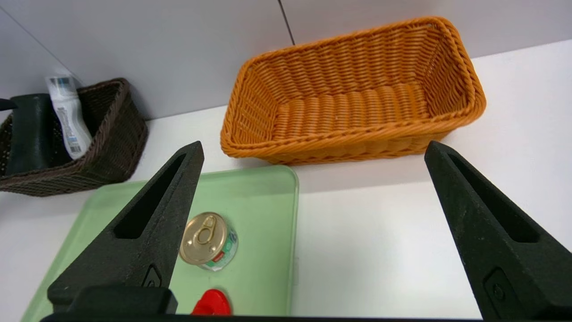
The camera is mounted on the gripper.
1. After a left-right mirror of this image, would the white bottle near (64,97) sit in the right or left half?
right
2. Which side edge of the image, left or right, would the white bottle near (64,97) reach if pushed sideways along the longest route out?
right
